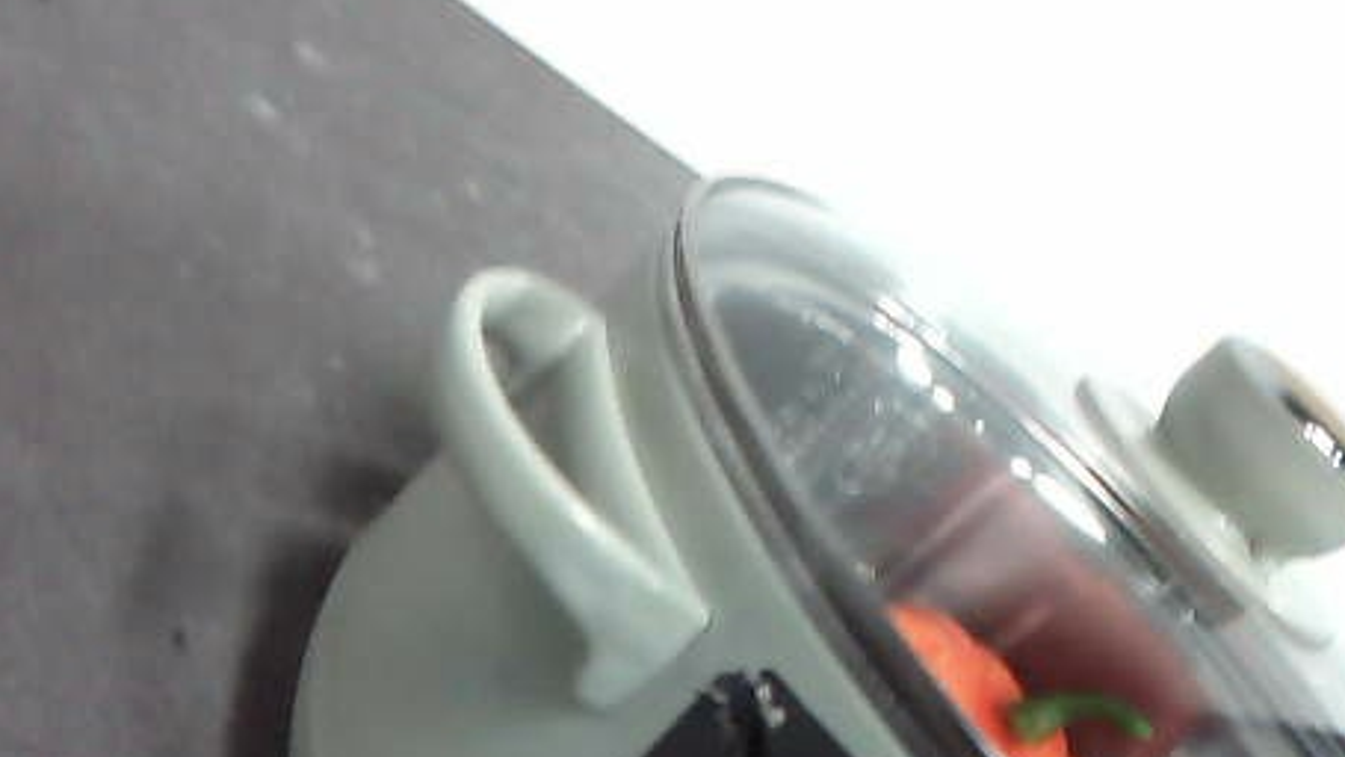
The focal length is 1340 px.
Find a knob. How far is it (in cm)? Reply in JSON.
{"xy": [1266, 445], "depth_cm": 25.8}
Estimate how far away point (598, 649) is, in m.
0.196
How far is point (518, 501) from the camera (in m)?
0.188
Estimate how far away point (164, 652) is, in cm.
28.3
